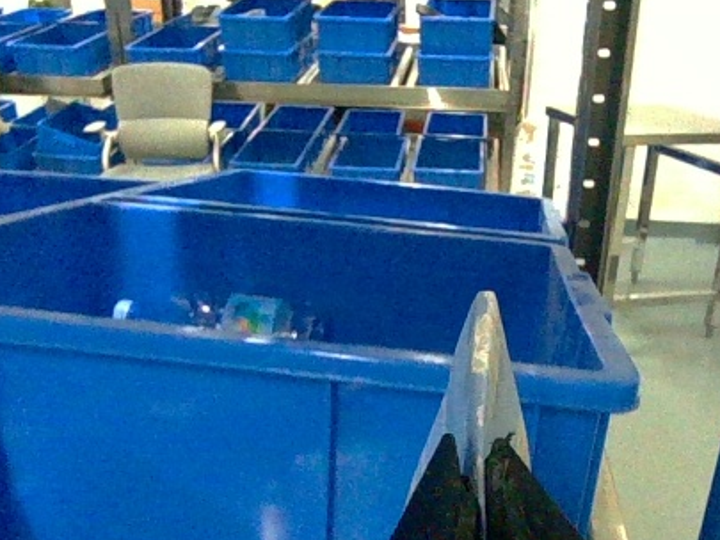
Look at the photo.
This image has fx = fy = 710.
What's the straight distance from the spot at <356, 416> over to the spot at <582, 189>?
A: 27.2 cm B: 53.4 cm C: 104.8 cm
B
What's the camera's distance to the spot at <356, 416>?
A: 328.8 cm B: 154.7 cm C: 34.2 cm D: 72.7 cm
C
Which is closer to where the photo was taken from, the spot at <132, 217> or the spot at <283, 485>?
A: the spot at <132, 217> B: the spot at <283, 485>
B
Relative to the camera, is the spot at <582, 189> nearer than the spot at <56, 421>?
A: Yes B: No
B
